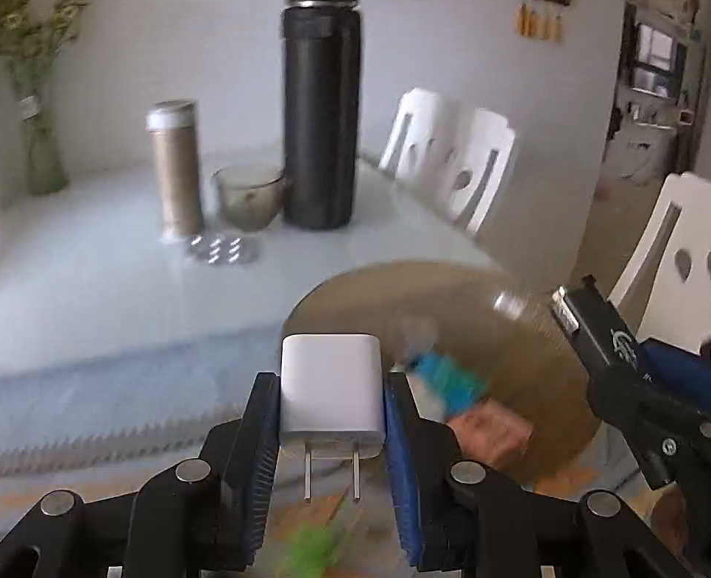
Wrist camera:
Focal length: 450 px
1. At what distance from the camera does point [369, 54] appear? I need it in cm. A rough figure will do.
99 centimetres.
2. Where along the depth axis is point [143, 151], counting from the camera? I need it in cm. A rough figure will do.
87 centimetres.
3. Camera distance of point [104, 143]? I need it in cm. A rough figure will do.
82 centimetres.
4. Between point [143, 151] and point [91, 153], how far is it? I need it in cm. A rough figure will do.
12 centimetres.
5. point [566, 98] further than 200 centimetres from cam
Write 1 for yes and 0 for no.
0
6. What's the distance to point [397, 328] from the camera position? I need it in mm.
436 millimetres.
